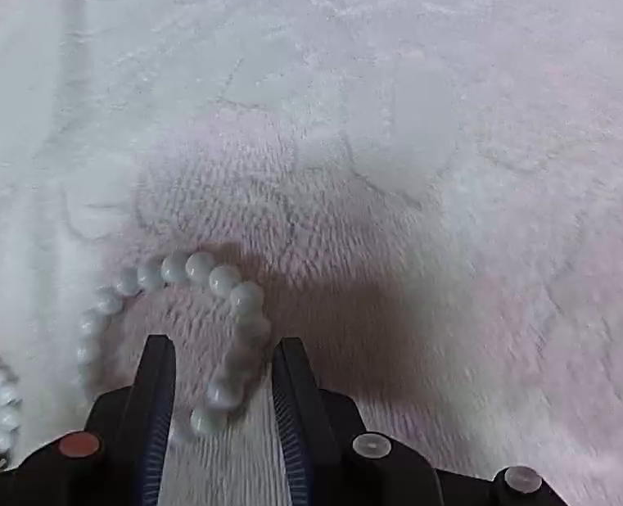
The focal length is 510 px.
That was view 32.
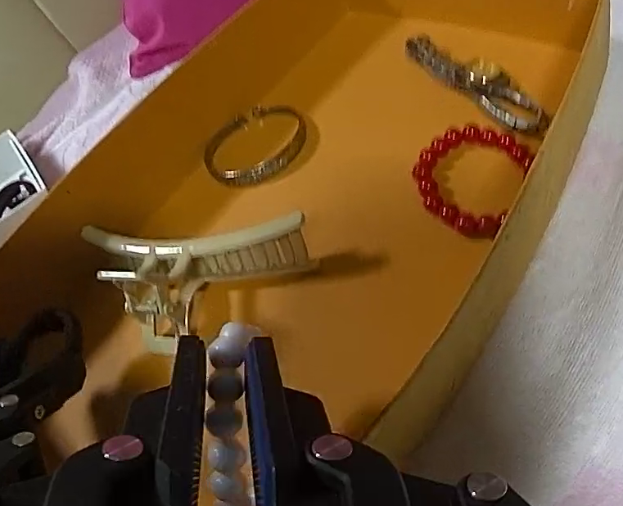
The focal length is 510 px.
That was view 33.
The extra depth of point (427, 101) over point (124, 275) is 51mm.
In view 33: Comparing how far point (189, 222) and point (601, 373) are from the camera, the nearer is point (601, 373).
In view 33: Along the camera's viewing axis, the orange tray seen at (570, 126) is 180mm out.
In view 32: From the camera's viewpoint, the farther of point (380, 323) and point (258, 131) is point (258, 131).
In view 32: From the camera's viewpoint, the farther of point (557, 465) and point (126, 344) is point (126, 344).
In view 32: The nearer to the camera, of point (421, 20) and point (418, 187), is point (418, 187).
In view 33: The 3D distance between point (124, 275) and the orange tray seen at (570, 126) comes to 201mm.
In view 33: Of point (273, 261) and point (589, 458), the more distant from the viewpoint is point (273, 261).
